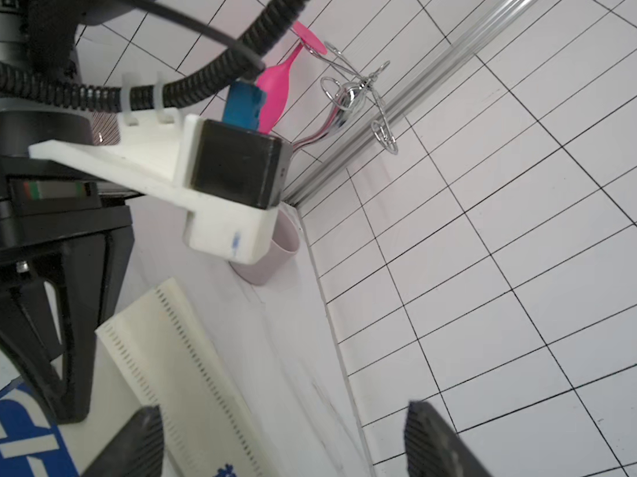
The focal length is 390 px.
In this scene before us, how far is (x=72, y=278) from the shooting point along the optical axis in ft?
0.500

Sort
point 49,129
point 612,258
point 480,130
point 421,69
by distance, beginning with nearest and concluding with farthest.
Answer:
point 49,129, point 612,258, point 480,130, point 421,69

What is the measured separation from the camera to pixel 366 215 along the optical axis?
0.813m

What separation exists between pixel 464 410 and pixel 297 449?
24.5 centimetres

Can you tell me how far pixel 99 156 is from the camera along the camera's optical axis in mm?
143

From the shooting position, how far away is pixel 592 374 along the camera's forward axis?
0.522 m

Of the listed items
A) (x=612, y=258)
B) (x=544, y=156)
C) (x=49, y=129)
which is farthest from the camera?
(x=544, y=156)

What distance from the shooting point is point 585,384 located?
1.718 feet

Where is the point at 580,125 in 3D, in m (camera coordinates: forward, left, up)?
(0.606, -0.385, 0.160)

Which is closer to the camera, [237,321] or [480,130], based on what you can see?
[237,321]

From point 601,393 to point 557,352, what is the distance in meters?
0.057

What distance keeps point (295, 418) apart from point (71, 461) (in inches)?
16.67

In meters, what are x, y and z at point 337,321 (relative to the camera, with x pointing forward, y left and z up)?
(0.780, -0.032, -0.149)

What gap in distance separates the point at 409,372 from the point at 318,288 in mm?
222

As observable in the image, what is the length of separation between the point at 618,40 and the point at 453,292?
1.406 ft

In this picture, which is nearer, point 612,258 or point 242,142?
point 242,142

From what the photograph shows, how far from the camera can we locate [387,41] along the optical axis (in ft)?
2.300

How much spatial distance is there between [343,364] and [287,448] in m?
0.225

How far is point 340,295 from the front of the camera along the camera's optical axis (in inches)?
31.25

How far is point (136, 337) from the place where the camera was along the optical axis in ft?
0.491

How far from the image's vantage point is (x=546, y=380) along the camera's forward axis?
0.549 m

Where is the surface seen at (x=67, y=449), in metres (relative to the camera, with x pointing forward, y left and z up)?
(0.177, 0.117, -0.091)

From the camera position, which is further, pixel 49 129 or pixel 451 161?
pixel 451 161
